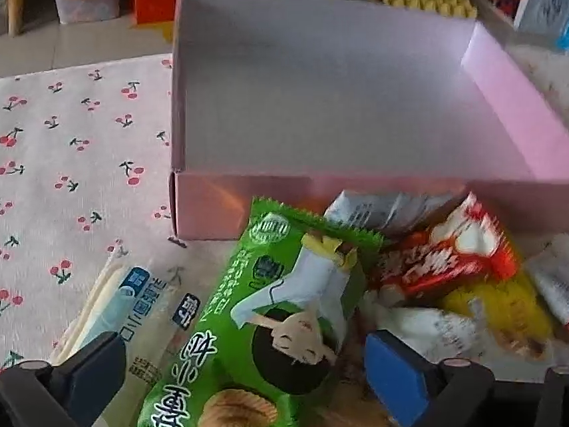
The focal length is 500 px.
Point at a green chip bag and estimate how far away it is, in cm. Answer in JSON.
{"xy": [228, 404], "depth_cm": 14.6}
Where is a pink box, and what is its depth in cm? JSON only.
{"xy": [302, 100], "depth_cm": 32.6}
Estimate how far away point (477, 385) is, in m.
0.09
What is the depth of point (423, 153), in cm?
30.4
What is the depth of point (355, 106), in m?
0.33
